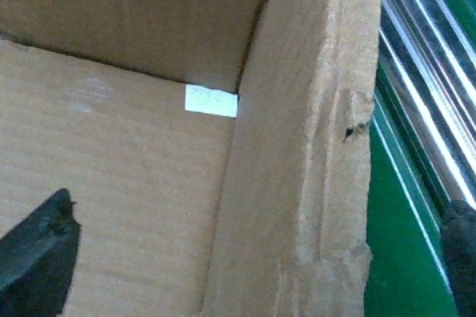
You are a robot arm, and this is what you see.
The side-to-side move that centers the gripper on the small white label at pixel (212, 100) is 0.9 cm left.
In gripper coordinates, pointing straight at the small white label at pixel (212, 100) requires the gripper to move down.
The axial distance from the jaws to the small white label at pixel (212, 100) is 18.0 cm.
